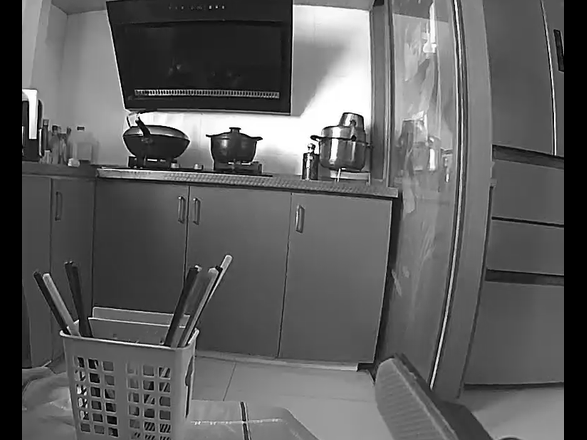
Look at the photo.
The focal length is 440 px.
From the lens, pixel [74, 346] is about 1.3 feet away.
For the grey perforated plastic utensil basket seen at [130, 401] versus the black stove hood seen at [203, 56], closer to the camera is the grey perforated plastic utensil basket.
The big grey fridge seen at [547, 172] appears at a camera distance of 5.3 feet.
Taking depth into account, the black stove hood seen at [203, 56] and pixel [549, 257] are 6.0 feet apart.
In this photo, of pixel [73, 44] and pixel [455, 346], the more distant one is pixel [73, 44].
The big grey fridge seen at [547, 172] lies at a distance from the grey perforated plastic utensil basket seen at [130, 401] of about 5.8 feet.
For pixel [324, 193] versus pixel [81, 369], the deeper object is pixel [324, 193].
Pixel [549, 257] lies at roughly 5.3 feet from the camera.
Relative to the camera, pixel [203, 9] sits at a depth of 6.1 feet.
